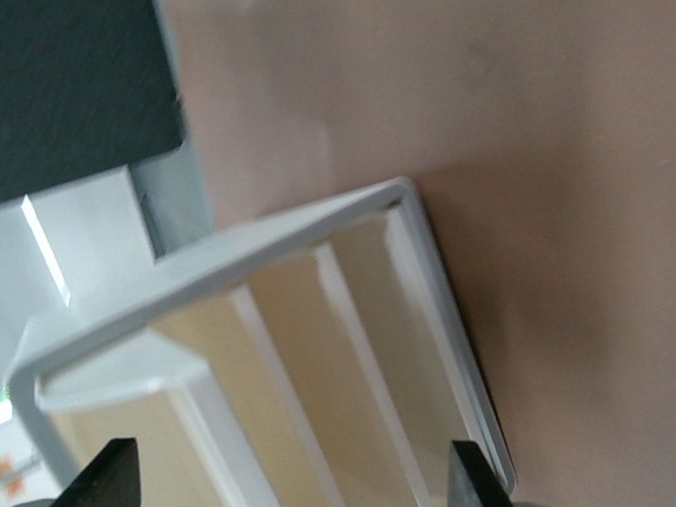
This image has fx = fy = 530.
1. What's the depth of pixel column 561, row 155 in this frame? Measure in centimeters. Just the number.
29.5
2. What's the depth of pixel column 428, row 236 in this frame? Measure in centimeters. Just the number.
40.0
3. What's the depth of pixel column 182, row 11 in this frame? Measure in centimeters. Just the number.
62.9
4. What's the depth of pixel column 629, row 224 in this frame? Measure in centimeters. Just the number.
27.8
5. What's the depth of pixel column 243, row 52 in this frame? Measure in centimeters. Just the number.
54.7
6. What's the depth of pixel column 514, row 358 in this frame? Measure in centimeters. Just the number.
38.8
